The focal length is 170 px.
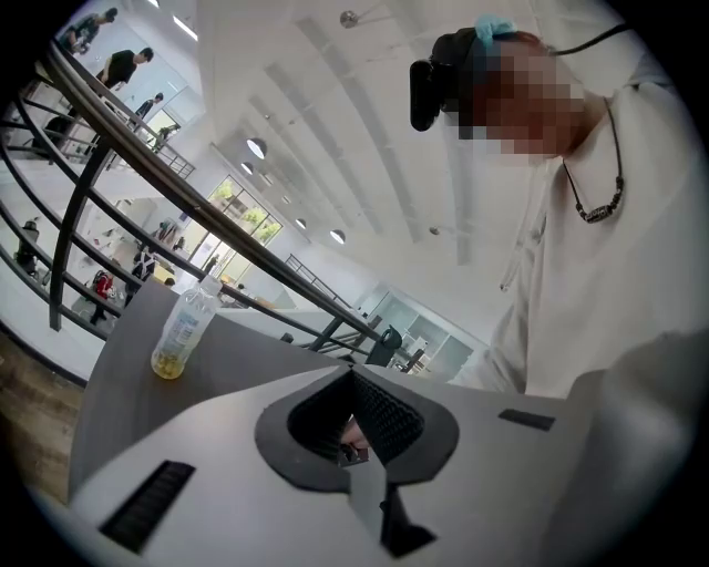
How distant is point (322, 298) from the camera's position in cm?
86.0

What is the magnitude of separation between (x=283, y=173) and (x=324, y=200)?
188.0cm

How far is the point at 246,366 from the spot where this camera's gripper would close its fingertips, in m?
0.452

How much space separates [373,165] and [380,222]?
6.082 ft

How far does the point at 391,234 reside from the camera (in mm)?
4970

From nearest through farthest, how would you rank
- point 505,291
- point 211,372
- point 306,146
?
1. point 211,372
2. point 505,291
3. point 306,146

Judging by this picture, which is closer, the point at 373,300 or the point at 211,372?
the point at 211,372

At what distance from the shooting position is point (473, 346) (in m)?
3.749

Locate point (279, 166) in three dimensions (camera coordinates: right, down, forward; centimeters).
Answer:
(-252.7, -407.8, 487.9)

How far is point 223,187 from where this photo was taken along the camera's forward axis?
4816mm

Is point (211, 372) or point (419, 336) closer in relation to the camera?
point (211, 372)

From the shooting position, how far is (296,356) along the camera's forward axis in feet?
2.197

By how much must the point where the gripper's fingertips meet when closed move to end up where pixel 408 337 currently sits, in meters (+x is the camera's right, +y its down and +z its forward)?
(1.720, 1.615, 4.817)

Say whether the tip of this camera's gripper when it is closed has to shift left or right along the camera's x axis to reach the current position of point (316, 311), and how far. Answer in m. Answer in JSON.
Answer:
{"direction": "left", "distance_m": 0.650}

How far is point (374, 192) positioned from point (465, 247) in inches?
97.28

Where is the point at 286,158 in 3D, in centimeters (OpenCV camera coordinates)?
(-204.7, -387.7, 430.5)

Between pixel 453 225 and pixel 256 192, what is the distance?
6.869 meters

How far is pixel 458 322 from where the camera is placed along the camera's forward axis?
3.114 m

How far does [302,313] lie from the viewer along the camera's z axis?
8.789 ft

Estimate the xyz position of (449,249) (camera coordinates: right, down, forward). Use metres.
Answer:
(2.295, -0.805, 3.621)

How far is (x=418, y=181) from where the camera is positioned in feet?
9.016

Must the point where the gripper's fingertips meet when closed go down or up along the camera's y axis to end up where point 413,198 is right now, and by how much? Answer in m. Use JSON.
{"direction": "up", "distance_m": 1.858}

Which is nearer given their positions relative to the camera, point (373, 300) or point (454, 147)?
point (454, 147)

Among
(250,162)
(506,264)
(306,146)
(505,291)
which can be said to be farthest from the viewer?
(250,162)

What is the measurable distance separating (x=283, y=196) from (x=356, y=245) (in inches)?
131.95

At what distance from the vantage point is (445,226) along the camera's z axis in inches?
123.73

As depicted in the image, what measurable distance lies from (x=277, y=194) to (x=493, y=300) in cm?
727.9
